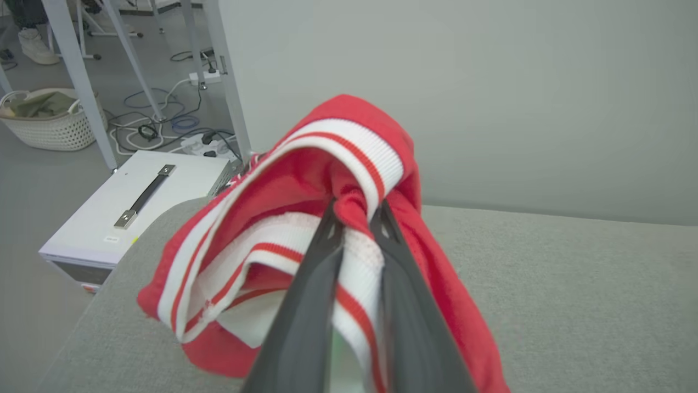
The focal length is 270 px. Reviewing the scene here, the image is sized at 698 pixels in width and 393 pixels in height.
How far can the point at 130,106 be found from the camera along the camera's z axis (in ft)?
3.72

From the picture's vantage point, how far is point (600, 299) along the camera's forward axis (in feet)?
0.94

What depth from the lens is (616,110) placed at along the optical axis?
429 mm

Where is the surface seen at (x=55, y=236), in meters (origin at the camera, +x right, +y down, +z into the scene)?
(-0.586, 0.082, 0.505)

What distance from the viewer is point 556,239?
352 mm

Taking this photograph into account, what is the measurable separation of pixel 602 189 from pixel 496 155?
0.25 meters

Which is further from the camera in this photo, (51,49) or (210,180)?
(51,49)

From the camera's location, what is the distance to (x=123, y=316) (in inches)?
10.03

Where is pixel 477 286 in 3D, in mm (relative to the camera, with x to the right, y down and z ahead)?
(137, 96, 288)

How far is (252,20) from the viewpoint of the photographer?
409 millimetres

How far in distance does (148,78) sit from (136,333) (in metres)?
1.59

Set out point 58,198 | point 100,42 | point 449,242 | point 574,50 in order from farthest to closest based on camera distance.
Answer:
point 100,42
point 58,198
point 574,50
point 449,242

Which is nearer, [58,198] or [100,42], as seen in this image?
[58,198]

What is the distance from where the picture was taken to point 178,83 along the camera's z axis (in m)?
1.30

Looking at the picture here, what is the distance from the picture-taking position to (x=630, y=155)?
0.48 m

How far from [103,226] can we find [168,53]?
60.90 inches

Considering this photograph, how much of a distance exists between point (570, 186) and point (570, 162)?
0.230 feet
